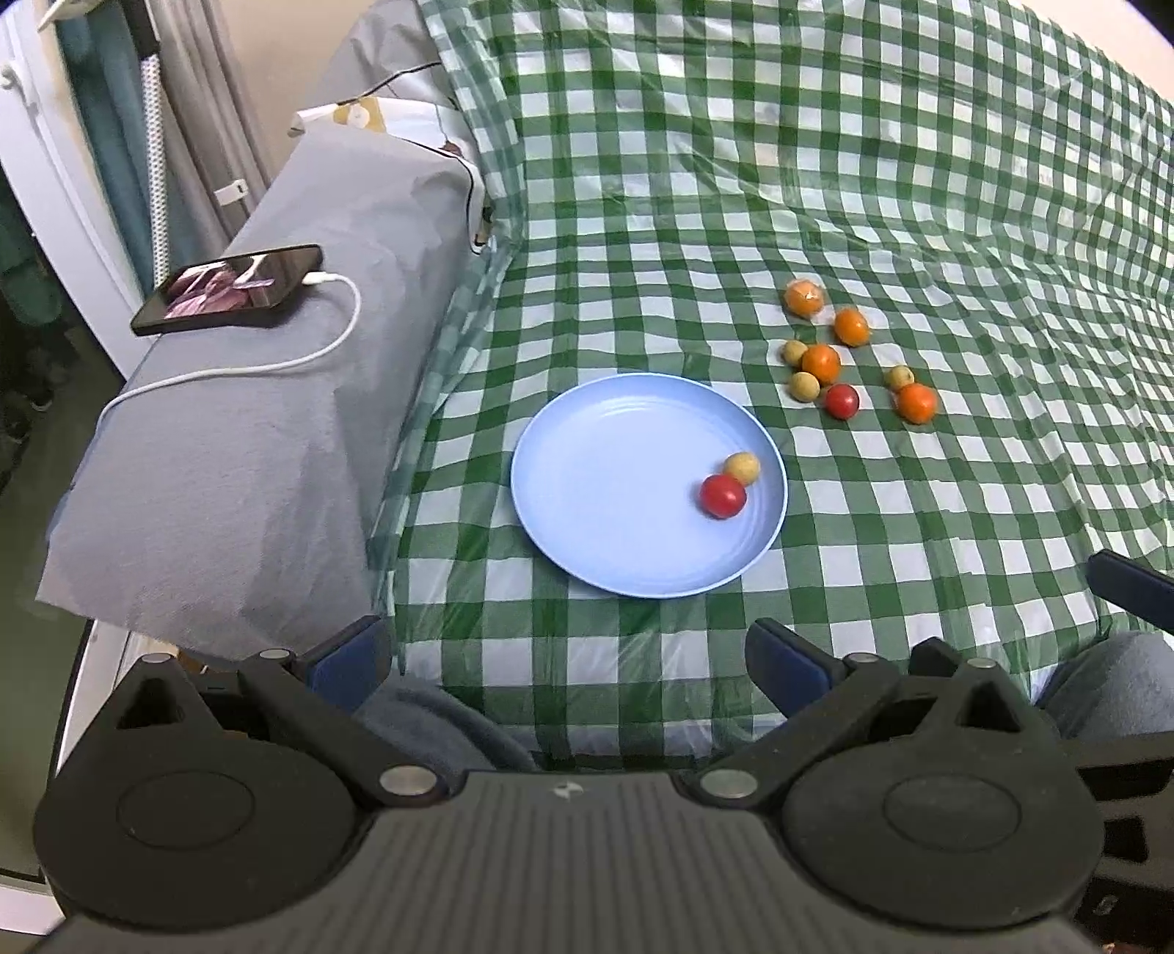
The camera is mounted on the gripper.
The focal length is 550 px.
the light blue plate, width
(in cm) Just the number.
19.7
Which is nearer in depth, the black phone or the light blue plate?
black phone
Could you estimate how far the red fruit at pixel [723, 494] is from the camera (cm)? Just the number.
36.9
